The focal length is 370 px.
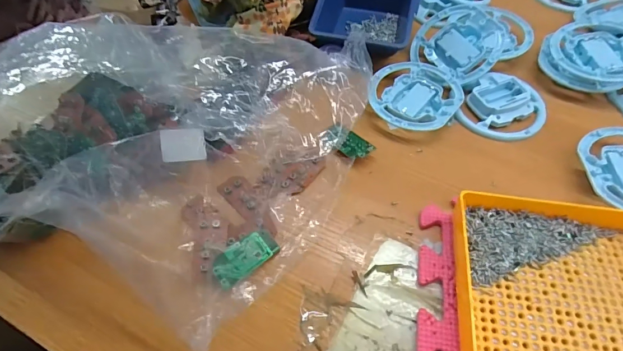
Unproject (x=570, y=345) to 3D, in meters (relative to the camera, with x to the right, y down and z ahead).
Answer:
(0.188, 0.124, 0.267)

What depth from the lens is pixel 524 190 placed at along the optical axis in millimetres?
370

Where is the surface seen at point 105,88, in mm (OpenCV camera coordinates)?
(-223, -94, 397)

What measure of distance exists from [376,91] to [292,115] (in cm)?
10.1

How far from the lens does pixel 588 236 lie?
0.312 m

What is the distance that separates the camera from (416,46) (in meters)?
0.471

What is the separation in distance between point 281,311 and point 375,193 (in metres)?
0.144

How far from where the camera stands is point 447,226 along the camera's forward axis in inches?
13.27

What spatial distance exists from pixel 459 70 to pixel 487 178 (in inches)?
5.63

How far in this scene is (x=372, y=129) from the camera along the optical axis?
41.3 centimetres

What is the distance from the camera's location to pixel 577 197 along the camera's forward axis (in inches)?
14.35

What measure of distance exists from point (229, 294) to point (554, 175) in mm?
342

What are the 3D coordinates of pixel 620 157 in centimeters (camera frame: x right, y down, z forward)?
(30.9, -1.8, 36.7)

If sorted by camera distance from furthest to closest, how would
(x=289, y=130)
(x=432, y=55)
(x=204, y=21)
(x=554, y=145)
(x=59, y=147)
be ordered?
(x=204, y=21) → (x=432, y=55) → (x=554, y=145) → (x=59, y=147) → (x=289, y=130)

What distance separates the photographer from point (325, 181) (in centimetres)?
37.4

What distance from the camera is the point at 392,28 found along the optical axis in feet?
1.647

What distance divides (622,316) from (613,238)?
0.223ft

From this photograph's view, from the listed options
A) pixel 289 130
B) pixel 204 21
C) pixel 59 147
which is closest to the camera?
pixel 289 130

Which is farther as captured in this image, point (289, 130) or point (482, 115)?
point (482, 115)

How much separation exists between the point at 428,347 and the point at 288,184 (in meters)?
0.190

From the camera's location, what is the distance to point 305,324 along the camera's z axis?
0.303 meters

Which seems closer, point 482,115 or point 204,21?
point 482,115

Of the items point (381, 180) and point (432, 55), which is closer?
point (381, 180)
